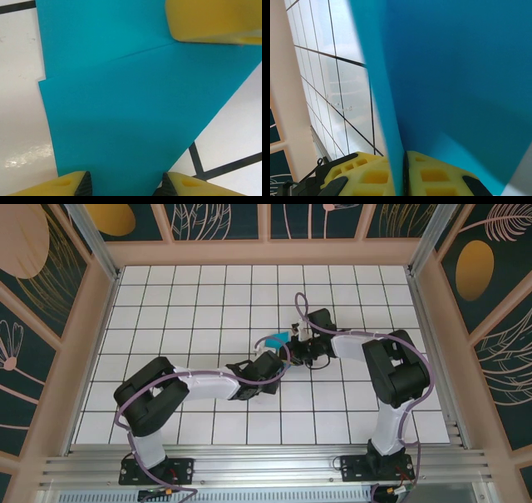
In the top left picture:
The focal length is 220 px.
I need the approach-axis distance from the fingertips to the paper at column 131, row 104. I need it in millimeters.
Answer: about 23 millimeters
Find how much the paper at column 131, row 104 is above or below the end effector axis, per the wrist camera. I need it in millimeters.
Answer: up: 25 millimeters
